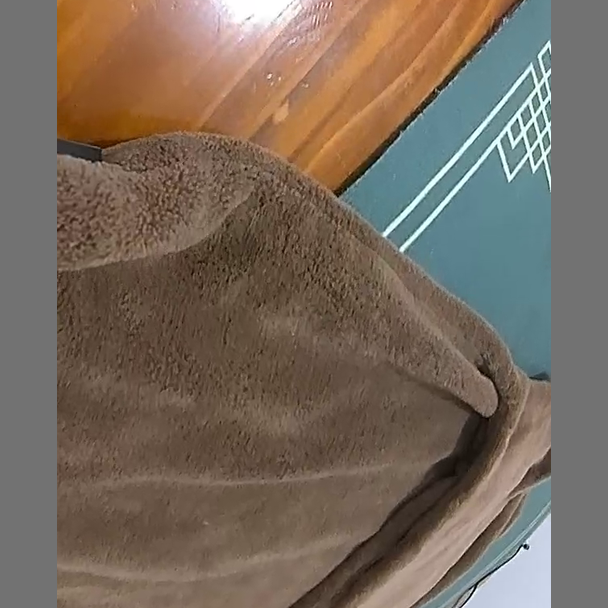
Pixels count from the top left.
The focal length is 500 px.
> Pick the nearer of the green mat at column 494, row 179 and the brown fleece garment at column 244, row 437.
brown fleece garment
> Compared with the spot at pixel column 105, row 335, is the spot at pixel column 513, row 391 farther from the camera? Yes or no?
yes
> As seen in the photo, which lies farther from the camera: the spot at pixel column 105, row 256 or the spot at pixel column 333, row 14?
spot at pixel column 333, row 14
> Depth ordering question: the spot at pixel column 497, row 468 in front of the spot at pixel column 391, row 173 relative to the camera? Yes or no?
no
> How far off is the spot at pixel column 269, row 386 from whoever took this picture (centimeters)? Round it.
20
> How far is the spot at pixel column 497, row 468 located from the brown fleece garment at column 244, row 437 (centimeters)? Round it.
19
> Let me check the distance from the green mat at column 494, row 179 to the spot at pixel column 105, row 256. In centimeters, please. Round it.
20
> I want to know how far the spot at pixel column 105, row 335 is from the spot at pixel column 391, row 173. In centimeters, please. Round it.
13
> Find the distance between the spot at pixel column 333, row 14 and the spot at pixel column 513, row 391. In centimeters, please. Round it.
24
